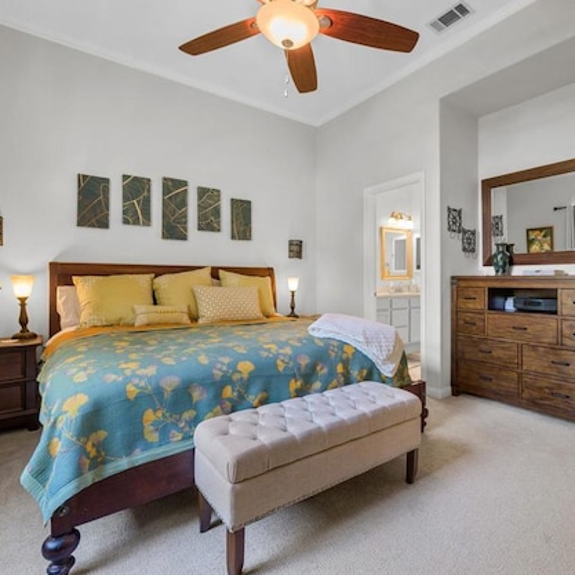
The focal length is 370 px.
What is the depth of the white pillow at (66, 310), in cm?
324.0
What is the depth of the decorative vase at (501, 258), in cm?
367.8
